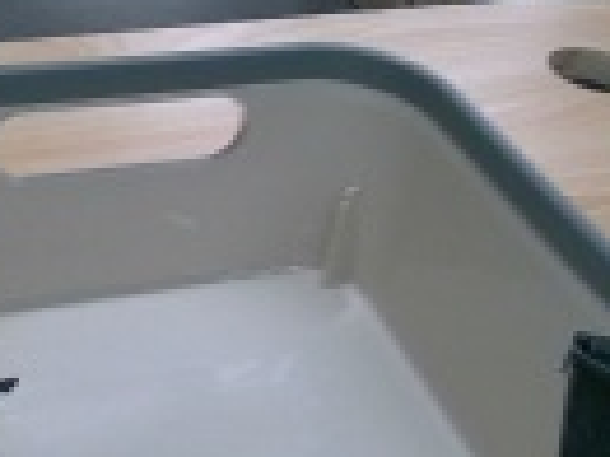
**Question:** Estimate depth: the bin at [351, 104].
Options: 340 mm | 162 mm | 77 mm
**Answer:** 340 mm

**Question:** Estimate depth: point [76, 352].
Options: 701 mm | 323 mm
**Answer:** 323 mm

**Question:** Estimate depth: point [440, 296].
Options: 204 mm | 328 mm
**Answer:** 328 mm

**Question:** Estimate depth: point [221, 235].
Options: 876 mm | 353 mm | 556 mm
**Answer:** 353 mm

